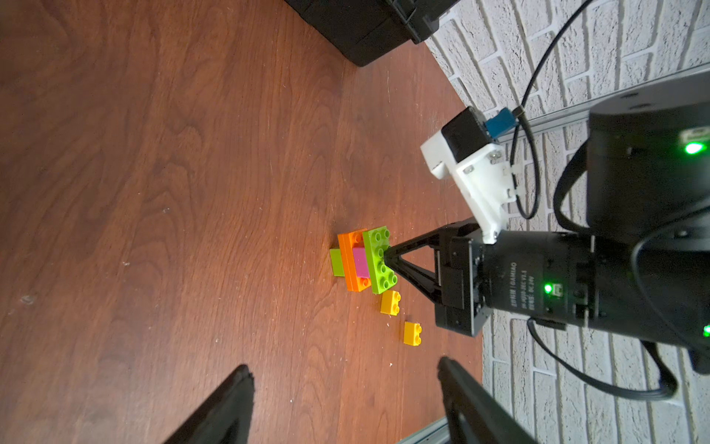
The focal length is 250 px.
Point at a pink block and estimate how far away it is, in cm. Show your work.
Location: (358, 252)
Edges: (358, 247), (363, 277)
Size in the image = √((363 − 358)² + (277 − 247)²) = 30 px
Actual size ≈ 3.3 cm
Distance from the camera = focal length × actual size ÷ size in the image = 250 × 3.3 ÷ 30 = 27.5 cm
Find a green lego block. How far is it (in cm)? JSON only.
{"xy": [375, 238], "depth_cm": 27.4}
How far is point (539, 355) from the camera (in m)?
0.62
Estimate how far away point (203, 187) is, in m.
0.21
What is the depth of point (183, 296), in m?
0.20
